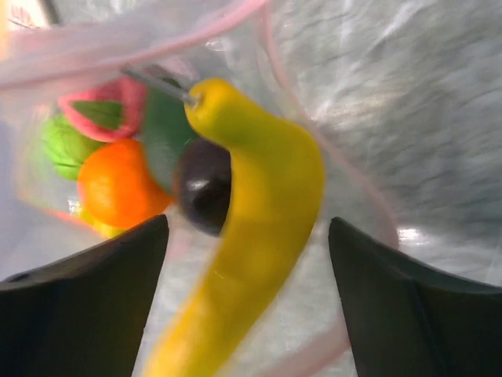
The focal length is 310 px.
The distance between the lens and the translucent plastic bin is 16.7 cm.
